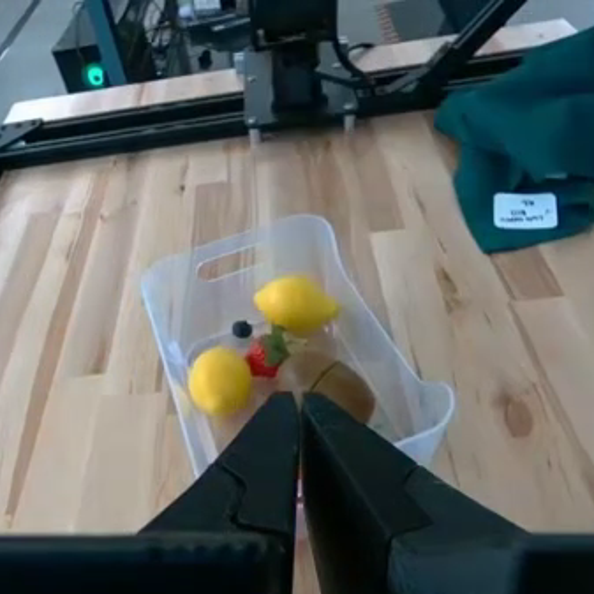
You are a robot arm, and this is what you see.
sideways move needed to align with the lemon at 221,371? No need to be exact.
0.03 metres left
In the approach direction, what's the distance between the fingertips and the lemon at 221,371? No need to be exact.
0.24 metres
